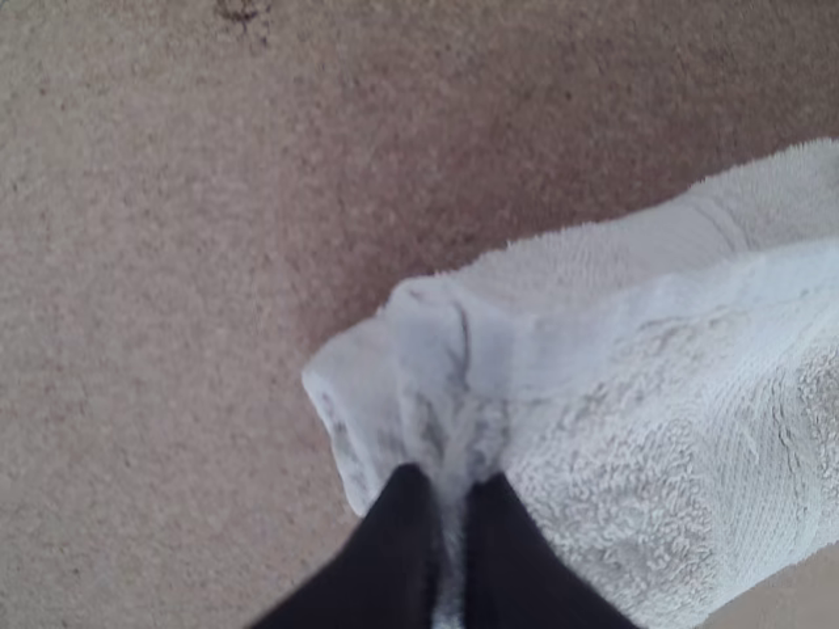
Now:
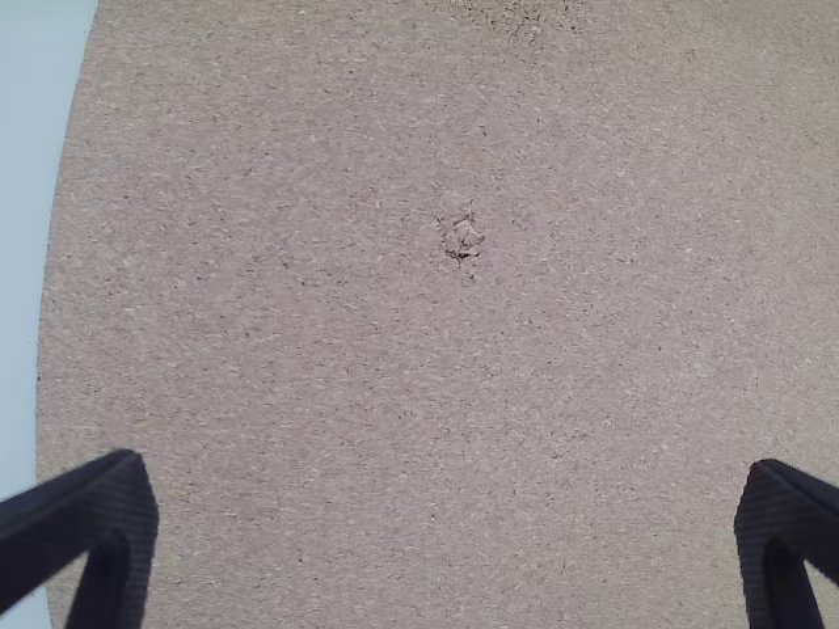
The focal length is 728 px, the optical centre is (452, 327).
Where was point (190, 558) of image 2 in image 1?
[20, 474]
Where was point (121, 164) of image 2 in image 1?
out of view
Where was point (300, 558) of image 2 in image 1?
[128, 457]
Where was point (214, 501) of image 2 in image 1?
[23, 400]
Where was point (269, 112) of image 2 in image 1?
out of view
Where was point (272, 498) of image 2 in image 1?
[78, 385]
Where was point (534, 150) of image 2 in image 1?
out of view
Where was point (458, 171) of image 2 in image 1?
out of view
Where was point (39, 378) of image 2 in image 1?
out of view
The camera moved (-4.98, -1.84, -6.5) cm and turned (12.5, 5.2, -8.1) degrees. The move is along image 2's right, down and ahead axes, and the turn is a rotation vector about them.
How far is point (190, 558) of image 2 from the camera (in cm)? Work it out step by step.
Same point in image 1: (20, 474)
Lens distortion: too large to triangulate
Estimated depth: about 19.1 cm
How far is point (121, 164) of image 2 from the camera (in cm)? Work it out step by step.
Same point in image 1: out of view, so can't triangulate
Estimated depth: about 17.8 cm
